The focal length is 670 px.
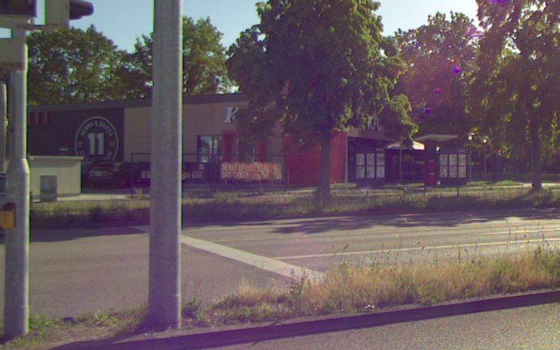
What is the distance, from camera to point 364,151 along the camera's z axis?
40312 millimetres

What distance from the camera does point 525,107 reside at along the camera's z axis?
31.6 meters

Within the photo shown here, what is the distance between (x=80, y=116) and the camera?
4836 cm

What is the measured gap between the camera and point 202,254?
11000mm

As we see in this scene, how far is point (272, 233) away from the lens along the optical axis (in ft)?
48.1

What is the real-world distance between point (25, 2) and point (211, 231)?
35.2 ft

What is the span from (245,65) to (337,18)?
13.1 ft

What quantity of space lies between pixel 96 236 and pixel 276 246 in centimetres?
486

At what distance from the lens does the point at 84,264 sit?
10165mm

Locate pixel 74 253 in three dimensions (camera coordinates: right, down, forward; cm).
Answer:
(-327, 121, 1171)

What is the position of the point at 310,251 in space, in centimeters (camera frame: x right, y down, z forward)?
(53, 119, 1108)

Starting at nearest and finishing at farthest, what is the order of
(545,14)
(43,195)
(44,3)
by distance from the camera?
1. (44,3)
2. (43,195)
3. (545,14)

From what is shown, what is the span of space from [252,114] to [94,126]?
24265mm

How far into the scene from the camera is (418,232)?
45.7ft

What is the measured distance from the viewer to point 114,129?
47.1 meters

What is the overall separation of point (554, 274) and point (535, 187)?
27227 mm

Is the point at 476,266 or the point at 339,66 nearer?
the point at 476,266

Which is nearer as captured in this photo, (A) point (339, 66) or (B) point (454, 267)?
(B) point (454, 267)

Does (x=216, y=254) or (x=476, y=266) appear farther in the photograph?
(x=216, y=254)

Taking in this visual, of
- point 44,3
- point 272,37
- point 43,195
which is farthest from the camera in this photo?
point 272,37

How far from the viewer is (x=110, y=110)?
4722 centimetres

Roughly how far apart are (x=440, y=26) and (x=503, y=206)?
4139cm

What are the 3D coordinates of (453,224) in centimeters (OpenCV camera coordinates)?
(422, 118, 1588)
